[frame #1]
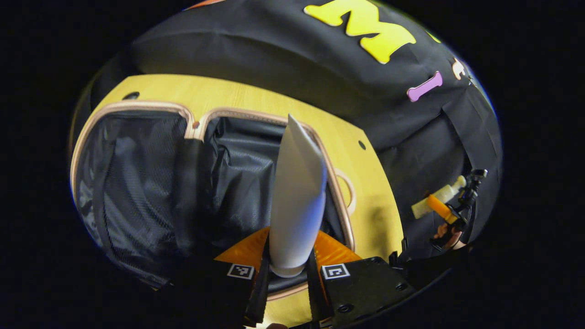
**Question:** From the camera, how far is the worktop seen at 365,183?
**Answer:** roughly 0.454m

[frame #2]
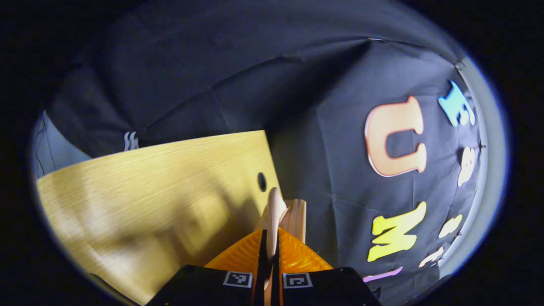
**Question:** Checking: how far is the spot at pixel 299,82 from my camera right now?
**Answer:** roughly 0.426m

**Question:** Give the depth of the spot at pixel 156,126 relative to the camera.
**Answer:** roughly 0.505m

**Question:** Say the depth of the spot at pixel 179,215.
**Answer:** roughly 0.118m

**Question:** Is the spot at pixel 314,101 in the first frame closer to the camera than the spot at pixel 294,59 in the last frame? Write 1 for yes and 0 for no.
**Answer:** 0

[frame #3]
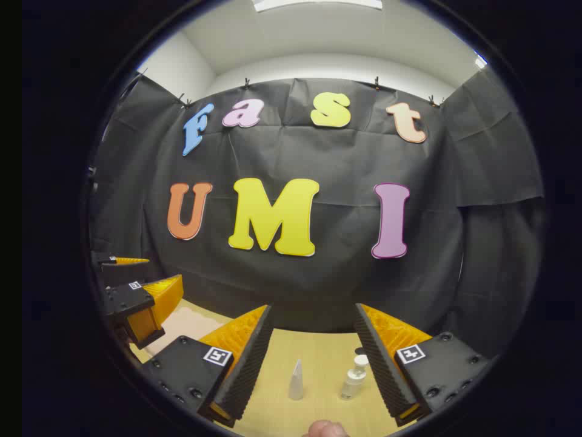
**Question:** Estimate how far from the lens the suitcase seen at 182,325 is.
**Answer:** roughly 0.649m

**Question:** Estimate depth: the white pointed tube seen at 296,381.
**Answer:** roughly 0.285m

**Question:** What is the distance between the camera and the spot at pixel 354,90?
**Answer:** roughly 0.797m

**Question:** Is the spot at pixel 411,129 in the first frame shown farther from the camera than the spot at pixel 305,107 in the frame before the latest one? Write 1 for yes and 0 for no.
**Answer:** 1

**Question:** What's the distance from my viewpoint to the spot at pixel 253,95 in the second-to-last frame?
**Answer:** roughly 0.466m

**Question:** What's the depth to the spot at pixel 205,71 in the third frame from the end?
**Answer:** roughly 0.258m

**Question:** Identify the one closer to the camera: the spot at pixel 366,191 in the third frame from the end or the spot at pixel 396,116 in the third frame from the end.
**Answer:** the spot at pixel 366,191 in the third frame from the end

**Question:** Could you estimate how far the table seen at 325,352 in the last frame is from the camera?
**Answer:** roughly 0.555m

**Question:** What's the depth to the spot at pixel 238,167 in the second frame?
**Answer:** roughly 0.270m

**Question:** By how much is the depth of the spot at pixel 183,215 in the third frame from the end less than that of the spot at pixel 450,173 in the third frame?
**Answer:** 0.592m

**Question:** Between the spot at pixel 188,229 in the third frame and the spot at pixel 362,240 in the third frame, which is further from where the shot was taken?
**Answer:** the spot at pixel 188,229 in the third frame

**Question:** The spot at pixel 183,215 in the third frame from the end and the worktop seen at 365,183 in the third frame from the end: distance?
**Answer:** roughly 0.504m

